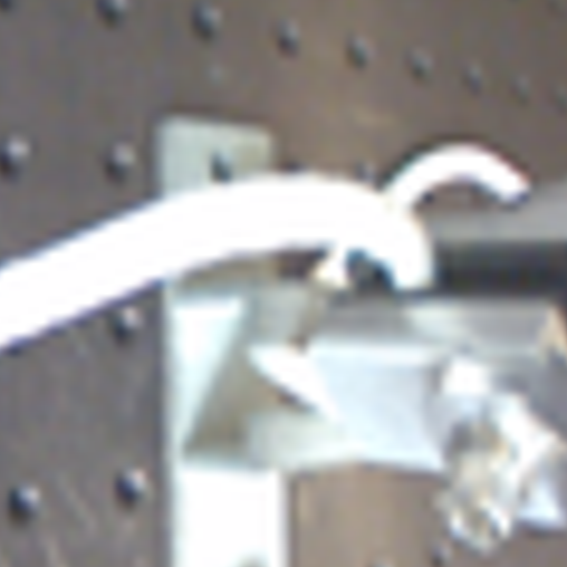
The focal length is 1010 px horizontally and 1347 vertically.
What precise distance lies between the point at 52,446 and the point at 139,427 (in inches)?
0.79

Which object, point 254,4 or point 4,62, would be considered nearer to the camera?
point 4,62

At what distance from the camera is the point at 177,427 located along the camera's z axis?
204 millimetres

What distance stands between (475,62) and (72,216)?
5.50 inches

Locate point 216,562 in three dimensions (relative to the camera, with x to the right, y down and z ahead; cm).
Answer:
(-1.4, 4.4, 20.7)

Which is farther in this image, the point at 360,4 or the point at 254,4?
the point at 360,4

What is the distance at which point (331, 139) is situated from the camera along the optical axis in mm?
241

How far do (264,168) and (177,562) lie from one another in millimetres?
67

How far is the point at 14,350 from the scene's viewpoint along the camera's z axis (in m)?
0.18

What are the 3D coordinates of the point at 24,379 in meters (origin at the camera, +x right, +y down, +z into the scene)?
(-0.048, 0.013, 0.181)

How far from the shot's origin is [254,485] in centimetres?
21.5

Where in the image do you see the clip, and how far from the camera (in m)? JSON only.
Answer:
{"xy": [225, 494], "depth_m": 0.210}

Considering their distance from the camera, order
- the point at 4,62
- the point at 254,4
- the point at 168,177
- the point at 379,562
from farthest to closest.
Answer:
the point at 379,562, the point at 254,4, the point at 168,177, the point at 4,62

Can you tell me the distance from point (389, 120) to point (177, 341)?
0.267 feet

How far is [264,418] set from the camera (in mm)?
188

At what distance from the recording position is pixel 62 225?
0.19 m

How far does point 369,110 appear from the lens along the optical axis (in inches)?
9.88

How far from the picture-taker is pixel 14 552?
0.18 m
